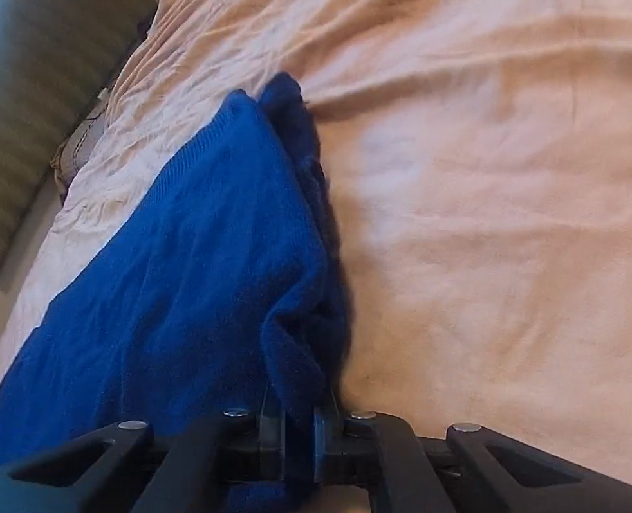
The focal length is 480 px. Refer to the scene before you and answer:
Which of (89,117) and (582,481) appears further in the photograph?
(89,117)

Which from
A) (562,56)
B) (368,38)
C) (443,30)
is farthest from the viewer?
(368,38)

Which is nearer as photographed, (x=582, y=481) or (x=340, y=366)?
(x=582, y=481)

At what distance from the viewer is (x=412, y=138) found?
18.0 centimetres

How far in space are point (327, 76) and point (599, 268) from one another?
193mm

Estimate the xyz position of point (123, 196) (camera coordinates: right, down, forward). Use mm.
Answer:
(-186, -60, 435)

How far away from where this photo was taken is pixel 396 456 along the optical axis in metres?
0.077

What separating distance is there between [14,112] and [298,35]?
136.2cm

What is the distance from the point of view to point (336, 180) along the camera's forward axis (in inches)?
7.77

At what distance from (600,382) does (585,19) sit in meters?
0.131

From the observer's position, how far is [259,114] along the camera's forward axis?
22.6 cm

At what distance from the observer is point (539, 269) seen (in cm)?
12.1

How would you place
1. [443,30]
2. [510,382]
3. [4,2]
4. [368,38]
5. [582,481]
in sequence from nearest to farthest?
1. [582,481]
2. [510,382]
3. [443,30]
4. [368,38]
5. [4,2]

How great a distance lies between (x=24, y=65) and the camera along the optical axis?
1249mm

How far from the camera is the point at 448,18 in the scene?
0.201 metres

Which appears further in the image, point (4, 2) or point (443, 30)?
point (4, 2)

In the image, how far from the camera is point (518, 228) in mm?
131

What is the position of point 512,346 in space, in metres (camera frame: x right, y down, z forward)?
(0.052, 0.023, 0.116)

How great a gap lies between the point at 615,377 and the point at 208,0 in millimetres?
712

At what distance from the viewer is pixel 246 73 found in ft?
1.134

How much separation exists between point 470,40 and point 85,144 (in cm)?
108.8

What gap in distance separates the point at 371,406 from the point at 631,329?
7.7 centimetres

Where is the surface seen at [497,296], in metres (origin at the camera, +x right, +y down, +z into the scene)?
(0.050, 0.011, 0.126)
